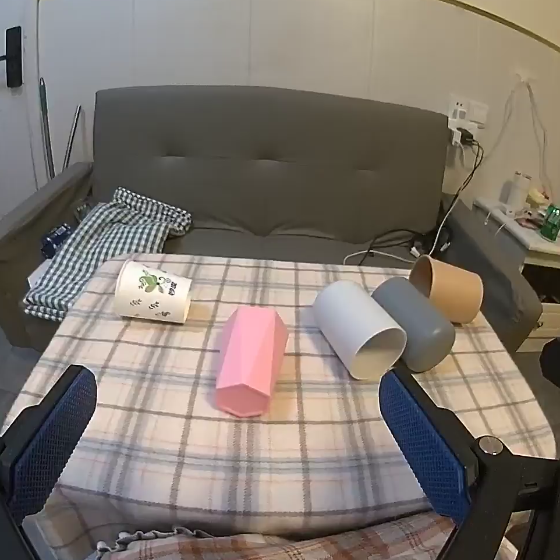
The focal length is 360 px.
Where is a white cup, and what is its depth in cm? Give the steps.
Position in the image: (148, 292)
Edge pixels: (115, 286), (189, 295)
Size in the image = √((189 - 115)² + (295 - 286)²) = 75 px
True size ≈ 8.5 cm
Distance from the camera = focal length × true size / size in the image = 360 × 8.5 / 75 = 40.8 cm
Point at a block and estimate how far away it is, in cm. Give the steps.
Position in the image: (254, 337)
Edge pixels: (220, 355), (280, 368)
Size in the image = √((280 - 220)² + (368 - 355)²) = 61 px
True size ≈ 5.5 cm
Distance from the camera = focal length × true size / size in the image = 360 × 5.5 / 61 = 32.5 cm
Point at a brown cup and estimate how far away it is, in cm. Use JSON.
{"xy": [454, 289], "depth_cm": 39.9}
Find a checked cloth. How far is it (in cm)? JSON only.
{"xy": [128, 224], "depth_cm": 98.7}
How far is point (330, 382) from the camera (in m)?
0.35
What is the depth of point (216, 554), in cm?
18.8
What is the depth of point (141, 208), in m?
1.08
